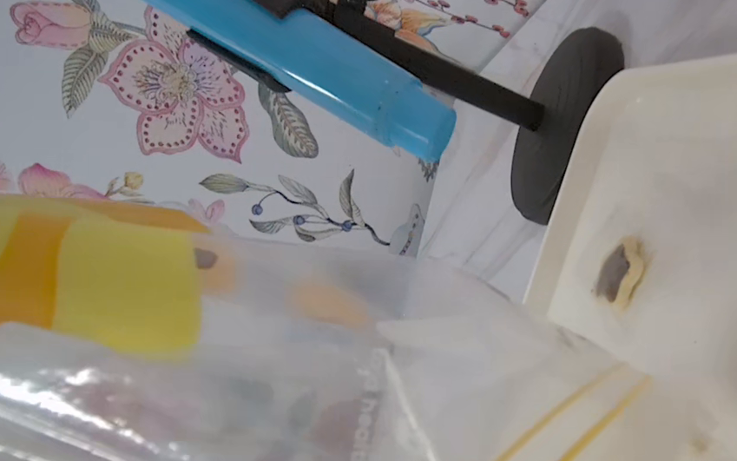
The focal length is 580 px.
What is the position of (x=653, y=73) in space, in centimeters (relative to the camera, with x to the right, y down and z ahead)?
(12.0, -6.2, 23.5)

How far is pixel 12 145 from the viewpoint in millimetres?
733

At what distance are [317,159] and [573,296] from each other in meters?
0.534

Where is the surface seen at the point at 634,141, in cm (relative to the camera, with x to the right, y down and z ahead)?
(11.8, -3.8, 24.6)

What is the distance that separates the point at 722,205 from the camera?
6.99 inches

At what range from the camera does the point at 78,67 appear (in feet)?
2.452

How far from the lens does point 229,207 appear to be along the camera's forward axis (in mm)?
753

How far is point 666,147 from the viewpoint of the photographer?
220 mm

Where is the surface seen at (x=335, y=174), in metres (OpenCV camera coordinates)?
(-0.032, -0.060, 0.770)

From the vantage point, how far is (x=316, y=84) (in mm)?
273

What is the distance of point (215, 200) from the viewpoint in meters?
0.751

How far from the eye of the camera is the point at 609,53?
303 millimetres

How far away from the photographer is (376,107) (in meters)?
0.263
